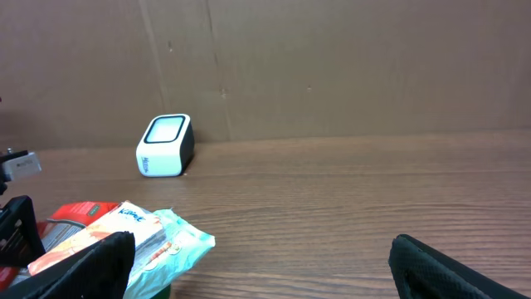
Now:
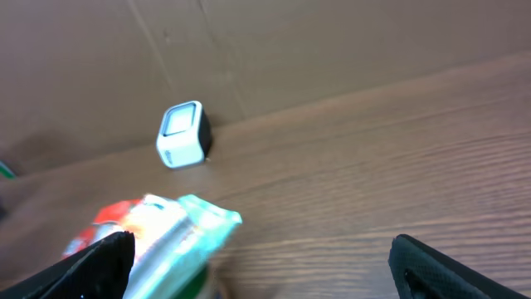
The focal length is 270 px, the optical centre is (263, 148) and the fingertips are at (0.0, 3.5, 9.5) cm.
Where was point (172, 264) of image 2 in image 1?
[138, 281]
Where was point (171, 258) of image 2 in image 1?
[138, 274]
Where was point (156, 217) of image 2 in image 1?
[130, 226]
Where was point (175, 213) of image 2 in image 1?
[151, 226]
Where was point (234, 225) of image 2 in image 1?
[207, 249]
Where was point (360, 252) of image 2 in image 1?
[326, 296]
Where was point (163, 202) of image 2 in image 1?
[140, 212]
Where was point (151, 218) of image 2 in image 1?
[124, 226]
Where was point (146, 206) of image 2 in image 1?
[121, 213]
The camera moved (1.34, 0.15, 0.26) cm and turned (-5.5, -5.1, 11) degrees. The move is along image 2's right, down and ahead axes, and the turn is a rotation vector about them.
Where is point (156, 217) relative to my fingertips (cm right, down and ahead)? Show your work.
In image 1: (130, 226)
Lens distortion: small
Without the rotation = (130, 226) rotated by (5.5, 5.1, -11) degrees = (175, 217)
Parallax in x = 175 - 156 = 19 px
Pixels from centre = 175 - 263 = -88 px
Depth = (focal length · move right - pixels from centre · move ahead) / parallax = (270 · 1.34 - (-88) · 0.26) / 19 = (361.8 - (-22.88)) / 19 = 384.68 / 19 = 20.2 cm
Right of the camera = (x - centre x) · depth / focal length = (156 - 263) · 20.2 / 270 = -8.0 cm
Down from the camera = (y - centre y) · depth / focal length = (217 - 148) · 20.2 / 270 = 5.2 cm
From the fingertips = (right, down, depth) - fingertips = (-8.0, 5.2, 20.2) - (0.0, 3.5, 9.5) = (-8.0, 1.7, 10.7) cm
Between the fingers? no
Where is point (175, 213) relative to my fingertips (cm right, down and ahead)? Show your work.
In image 1: (151, 226)
Lens distortion: small
Without the rotation = (151, 226) rotated by (5.5, 5.1, -11) degrees = (194, 213)
Parallax in x = 194 - 175 = 19 px
Pixels from centre = 194 - 263 = -69 px
Depth = (focal length · move right - pixels from centre · move ahead) / parallax = (270 · 1.34 - (-69) · 0.26) / 19 = (361.8 - (-17.94)) / 19 = 379.74 / 19 = 20.0 cm
Right of the camera = (x - centre x) · depth / focal length = (175 - 263) · 20.0 / 270 = -6.5 cm
Down from the camera = (y - centre y) · depth / focal length = (213 - 148) · 20.0 / 270 = 4.8 cm
From the fingertips = (right, down, depth) - fingertips = (-6.5, 4.8, 20.0) - (0.0, 3.5, 9.5) = (-6.5, 1.3, 10.5) cm
Between the fingers? no
